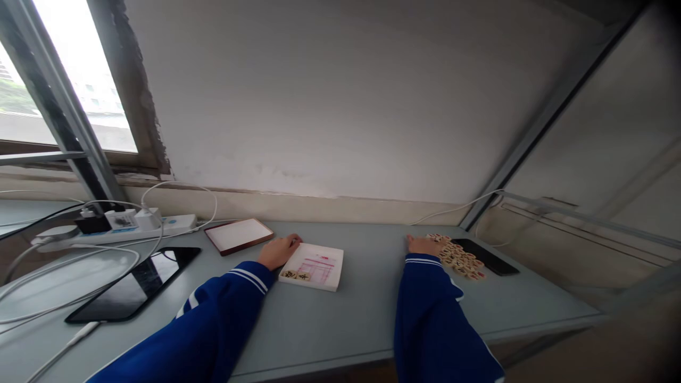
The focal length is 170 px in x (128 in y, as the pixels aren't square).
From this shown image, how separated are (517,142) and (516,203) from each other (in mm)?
365

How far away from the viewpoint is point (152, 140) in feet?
1.280

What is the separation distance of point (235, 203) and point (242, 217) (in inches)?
2.54

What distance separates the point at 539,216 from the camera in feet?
2.001

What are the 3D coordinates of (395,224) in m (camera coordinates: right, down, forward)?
(0.219, 0.163, 0.652)

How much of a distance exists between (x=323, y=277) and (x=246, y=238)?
0.220m

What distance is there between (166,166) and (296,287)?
497 mm

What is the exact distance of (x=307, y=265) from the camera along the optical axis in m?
0.379

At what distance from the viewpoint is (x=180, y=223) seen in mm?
429

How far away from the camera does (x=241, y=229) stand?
0.443 meters

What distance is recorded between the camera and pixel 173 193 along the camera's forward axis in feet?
1.633

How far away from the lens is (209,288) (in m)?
0.244

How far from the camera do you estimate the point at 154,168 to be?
42.2cm

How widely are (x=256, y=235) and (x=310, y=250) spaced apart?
14.4 cm

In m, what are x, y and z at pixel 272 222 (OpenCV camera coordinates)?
(-0.226, 0.131, 0.564)

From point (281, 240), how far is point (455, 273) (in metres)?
0.439

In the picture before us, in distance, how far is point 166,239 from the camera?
0.403m

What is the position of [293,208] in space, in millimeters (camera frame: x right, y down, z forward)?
(-148, 67, 538)
